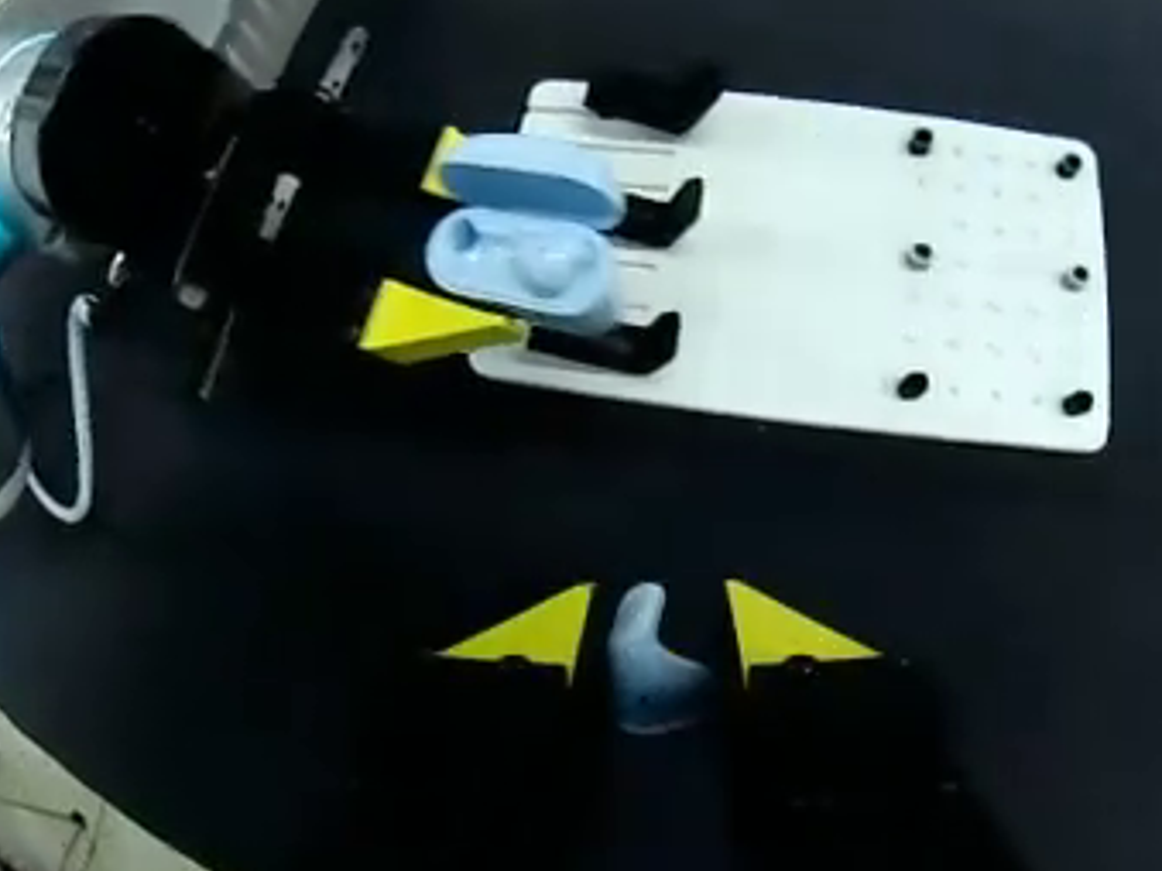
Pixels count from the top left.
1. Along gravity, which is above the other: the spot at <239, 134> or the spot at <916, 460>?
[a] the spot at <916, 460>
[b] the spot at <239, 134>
b
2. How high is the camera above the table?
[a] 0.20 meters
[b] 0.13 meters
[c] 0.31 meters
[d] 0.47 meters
c
